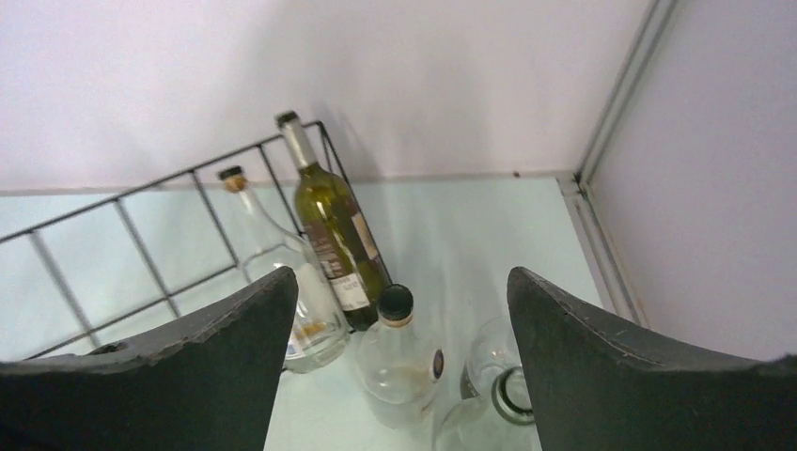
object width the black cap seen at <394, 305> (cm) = 3
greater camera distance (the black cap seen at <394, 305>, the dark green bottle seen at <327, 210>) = dark green bottle
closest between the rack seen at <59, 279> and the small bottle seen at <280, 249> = small bottle
